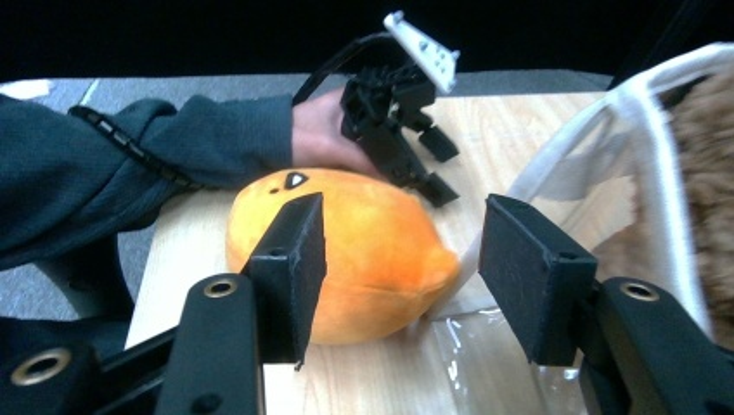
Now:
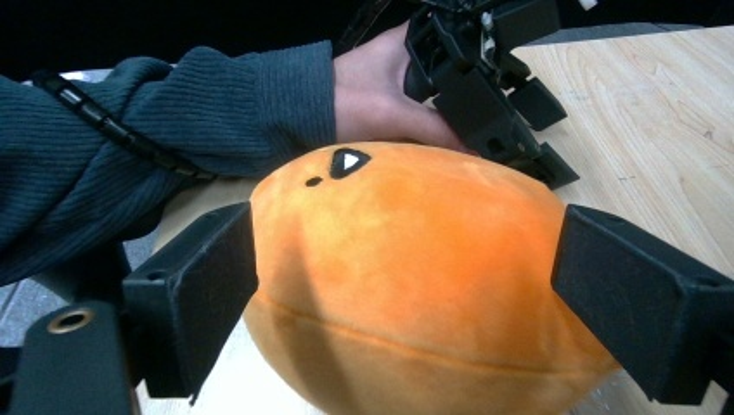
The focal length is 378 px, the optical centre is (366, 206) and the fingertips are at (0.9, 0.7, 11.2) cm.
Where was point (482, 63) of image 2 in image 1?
[388, 120]
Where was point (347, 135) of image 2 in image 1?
[300, 161]
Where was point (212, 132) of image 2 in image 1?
[204, 155]
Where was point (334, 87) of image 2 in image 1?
[292, 128]
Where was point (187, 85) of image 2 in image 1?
[189, 122]
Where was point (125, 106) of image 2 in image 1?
[142, 134]
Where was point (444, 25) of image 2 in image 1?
[364, 95]
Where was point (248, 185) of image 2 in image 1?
[226, 194]
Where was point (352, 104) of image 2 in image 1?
[304, 140]
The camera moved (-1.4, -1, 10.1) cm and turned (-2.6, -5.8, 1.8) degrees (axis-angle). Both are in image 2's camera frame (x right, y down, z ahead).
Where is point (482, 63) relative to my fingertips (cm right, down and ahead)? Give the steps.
Same point in image 1: (388, 120)
Lens distortion: small
With the camera's turn undone = (388, 120) rotated by (2.6, 5.8, -1.8) degrees = (424, 99)
Shift in x = 424 - 482 = -58 px
Pixels from centre = 424 - 366 = 58 px
Depth = (focal length · move right - pixels from centre · move ahead) / shift = (378 · (-1.4) - 58 · 10.1) / (-58) = (-529.2 - 585.8) / (-58) = -1115 / (-58) = 19.2 cm
Right of the camera = (x - centre x) · depth / focal length = (482 - 366) · 19.2 / 378 = 5.9 cm
Down from the camera = (y - centre y) · depth / focal length = (63 - 206) · 19.2 / 378 = -7.3 cm
From the fingertips = (right, down, depth) - fingertips = (5.9, -7.3, 19.2) - (0.9, 0.7, 11.2) = (5.0, -8.0, 8.0) cm
Is that point where the fingertips would close? no
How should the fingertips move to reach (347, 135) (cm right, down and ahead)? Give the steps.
Same point in image 1: (300, 161)
Lens distortion: small, but the shift is too small to rely on once the turn is undone
Depth ≈ 22.8 cm
Right of the camera = (x - centre x) · depth / focal length = (347 - 366) · 22.8 / 378 = -1.1 cm
Down from the camera = (y - centre y) · depth / focal length = (135 - 206) · 22.8 / 378 = -4.3 cm
From the fingertips = (right, down, depth) - fingertips = (-1.1, -4.3, 22.8) - (0.9, 0.7, 11.2) = (-2.0, -5.0, 11.6) cm
Is that point where the fingertips would close? no
